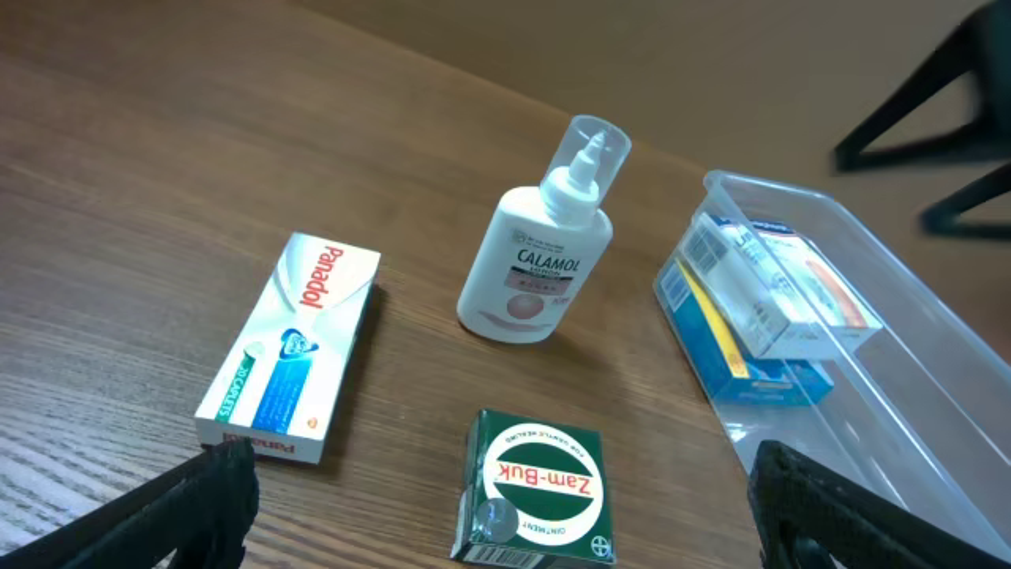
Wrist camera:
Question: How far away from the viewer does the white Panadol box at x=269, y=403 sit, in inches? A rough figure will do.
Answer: about 8 in

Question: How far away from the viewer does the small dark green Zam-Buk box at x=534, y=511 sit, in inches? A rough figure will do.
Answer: about 9 in

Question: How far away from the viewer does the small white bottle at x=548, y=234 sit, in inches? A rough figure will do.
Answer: about 10 in

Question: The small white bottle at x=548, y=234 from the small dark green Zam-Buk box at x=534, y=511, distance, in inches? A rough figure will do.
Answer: about 5 in

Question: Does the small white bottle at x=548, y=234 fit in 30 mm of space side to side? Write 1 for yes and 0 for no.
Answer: 0

